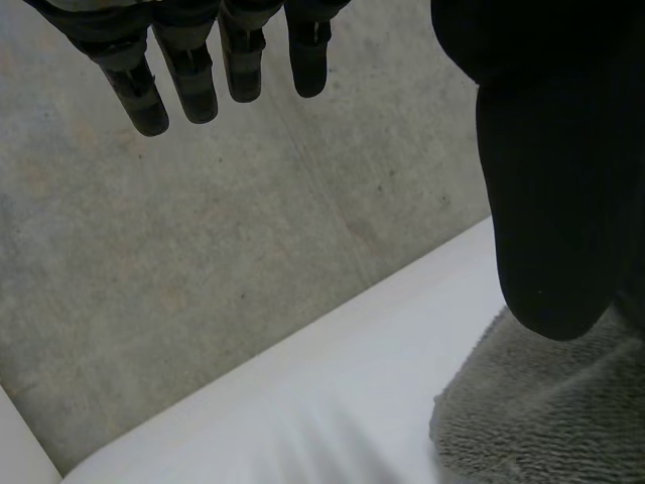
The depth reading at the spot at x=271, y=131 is 68 cm.
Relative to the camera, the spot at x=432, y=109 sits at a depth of 76 cm.
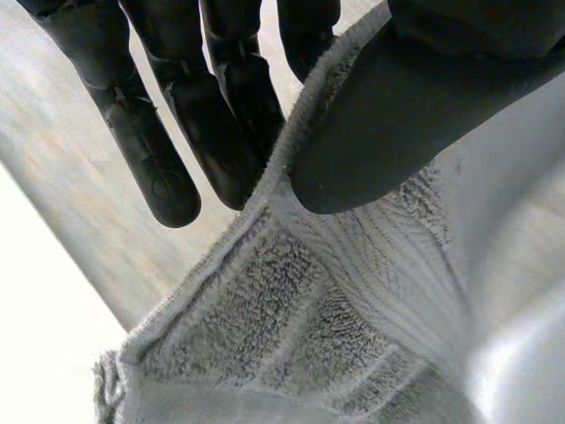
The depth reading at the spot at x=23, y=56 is 63 cm.
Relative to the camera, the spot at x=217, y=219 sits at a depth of 59 cm.
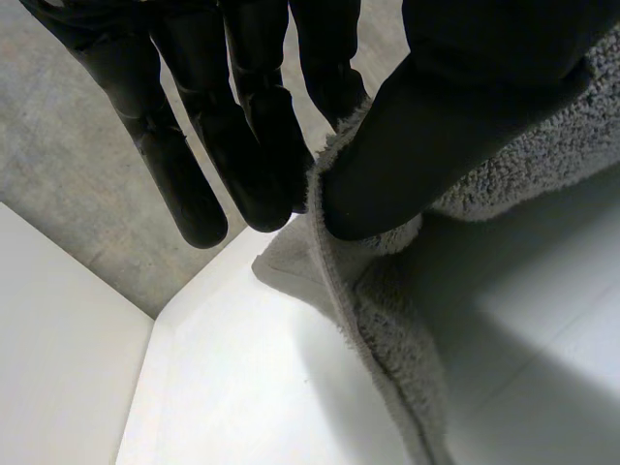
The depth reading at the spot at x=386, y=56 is 65 cm.
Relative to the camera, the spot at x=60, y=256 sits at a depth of 58 cm.
